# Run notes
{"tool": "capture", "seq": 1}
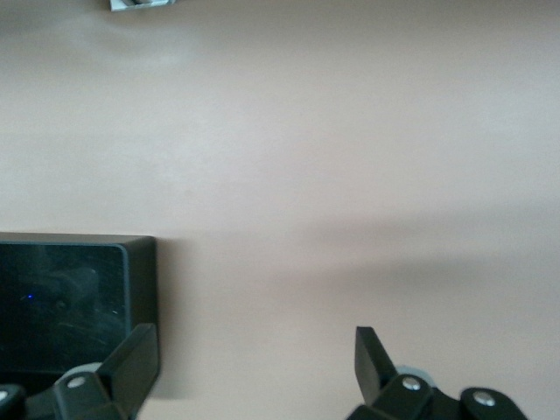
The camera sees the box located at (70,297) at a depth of 512 millimetres.
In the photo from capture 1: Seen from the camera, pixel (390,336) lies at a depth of 484 millimetres.
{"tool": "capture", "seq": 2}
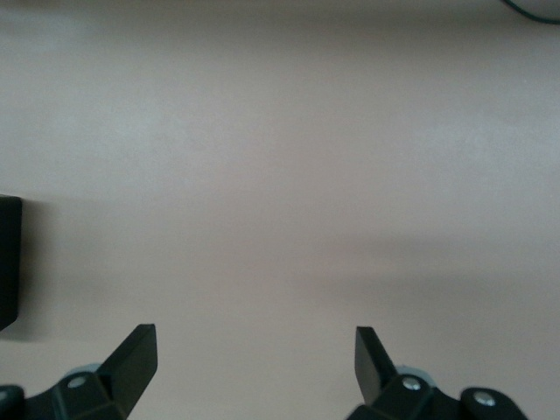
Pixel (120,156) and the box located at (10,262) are 247 millimetres apart.
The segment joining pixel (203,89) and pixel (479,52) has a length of 445 millimetres.
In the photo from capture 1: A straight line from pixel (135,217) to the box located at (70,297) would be 163 millimetres long.
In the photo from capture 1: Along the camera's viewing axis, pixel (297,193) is 478 millimetres out.
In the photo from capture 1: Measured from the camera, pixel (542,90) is 441 millimetres away.
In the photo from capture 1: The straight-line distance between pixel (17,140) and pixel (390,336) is 624 millimetres.
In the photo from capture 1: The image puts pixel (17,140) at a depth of 503 millimetres.
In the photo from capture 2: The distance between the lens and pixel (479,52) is 534 millimetres.
